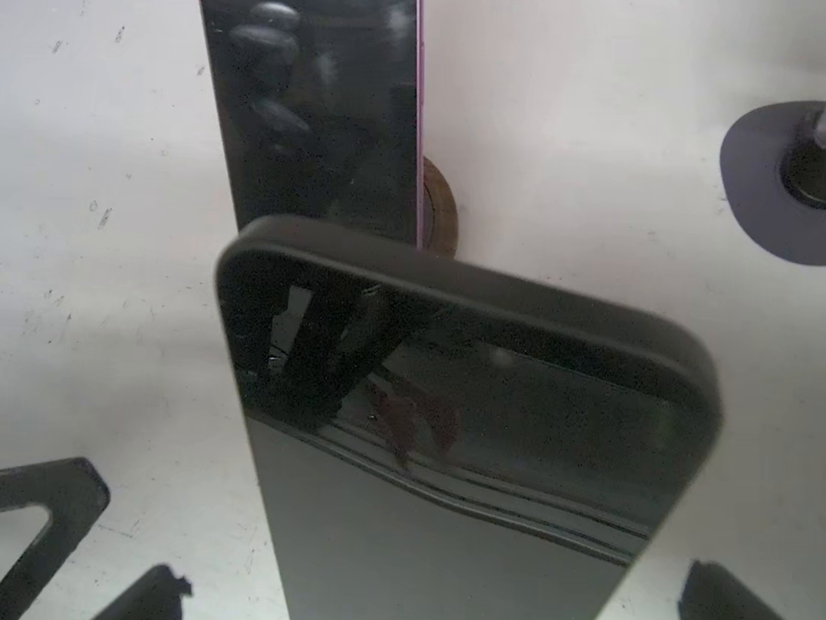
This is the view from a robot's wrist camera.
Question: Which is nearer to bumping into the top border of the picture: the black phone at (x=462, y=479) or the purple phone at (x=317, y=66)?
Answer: The purple phone

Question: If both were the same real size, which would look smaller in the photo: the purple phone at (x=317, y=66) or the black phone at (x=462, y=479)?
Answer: The purple phone

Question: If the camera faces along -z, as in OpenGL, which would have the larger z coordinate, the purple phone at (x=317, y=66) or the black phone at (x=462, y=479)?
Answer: The black phone

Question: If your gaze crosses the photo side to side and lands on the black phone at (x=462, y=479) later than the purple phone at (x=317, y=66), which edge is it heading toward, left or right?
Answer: Right

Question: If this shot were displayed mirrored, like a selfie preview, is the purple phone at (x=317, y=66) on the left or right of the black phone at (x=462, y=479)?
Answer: Right

